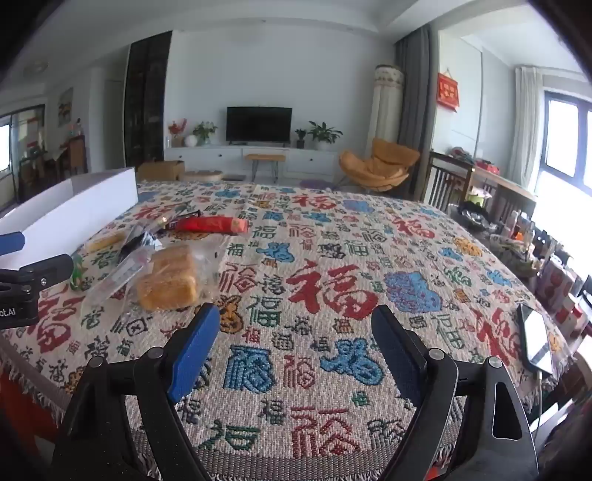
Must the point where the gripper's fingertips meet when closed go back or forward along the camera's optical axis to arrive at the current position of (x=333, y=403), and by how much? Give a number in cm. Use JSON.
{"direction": "forward", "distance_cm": 3.1}

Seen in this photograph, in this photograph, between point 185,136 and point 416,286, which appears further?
point 185,136

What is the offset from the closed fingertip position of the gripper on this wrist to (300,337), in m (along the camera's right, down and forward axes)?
(0.007, 0.060, 0.096)

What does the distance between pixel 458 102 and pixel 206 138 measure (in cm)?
316.6

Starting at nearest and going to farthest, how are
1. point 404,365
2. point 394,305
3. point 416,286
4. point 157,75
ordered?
1. point 404,365
2. point 394,305
3. point 416,286
4. point 157,75

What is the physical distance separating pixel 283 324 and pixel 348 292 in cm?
10.5

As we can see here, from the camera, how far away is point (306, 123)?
2.670m

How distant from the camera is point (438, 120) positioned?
5.994 feet

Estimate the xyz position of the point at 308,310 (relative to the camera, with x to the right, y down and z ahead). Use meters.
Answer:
(0.017, 0.076, 0.258)

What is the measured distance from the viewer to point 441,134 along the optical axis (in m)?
1.897

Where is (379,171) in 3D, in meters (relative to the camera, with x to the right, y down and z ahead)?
(0.853, -0.727, 2.070)

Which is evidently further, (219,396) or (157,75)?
(157,75)

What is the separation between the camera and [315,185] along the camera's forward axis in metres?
2.597

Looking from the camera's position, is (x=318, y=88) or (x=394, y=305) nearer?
(x=394, y=305)

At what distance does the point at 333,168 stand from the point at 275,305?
9.103 feet

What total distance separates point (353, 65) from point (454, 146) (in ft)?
5.404

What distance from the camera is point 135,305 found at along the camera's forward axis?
23.0 centimetres

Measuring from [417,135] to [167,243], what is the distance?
265.5cm

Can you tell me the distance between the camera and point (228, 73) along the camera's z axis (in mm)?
2318

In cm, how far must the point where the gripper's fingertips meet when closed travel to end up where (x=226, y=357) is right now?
11.3

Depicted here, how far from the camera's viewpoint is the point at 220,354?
0.195 metres

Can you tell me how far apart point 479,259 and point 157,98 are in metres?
3.650

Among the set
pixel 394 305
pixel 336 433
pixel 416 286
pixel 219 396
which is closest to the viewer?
pixel 336 433

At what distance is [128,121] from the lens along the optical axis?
2404 millimetres

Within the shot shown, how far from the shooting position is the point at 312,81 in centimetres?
240.1

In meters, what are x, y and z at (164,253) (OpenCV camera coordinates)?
(-0.156, 0.010, 0.248)

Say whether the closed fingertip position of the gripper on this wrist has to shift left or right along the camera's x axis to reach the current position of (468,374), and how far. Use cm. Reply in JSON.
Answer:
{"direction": "right", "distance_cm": 6.0}
